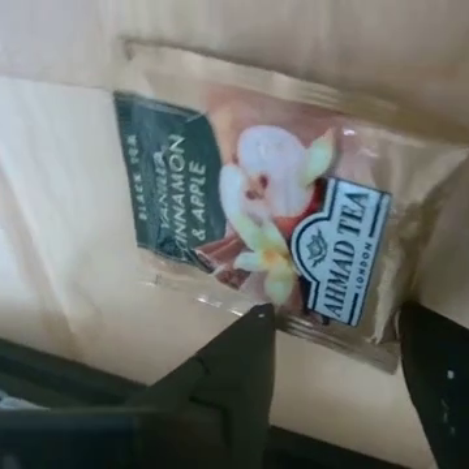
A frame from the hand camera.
The tan sachet measures 71 millimeters across.
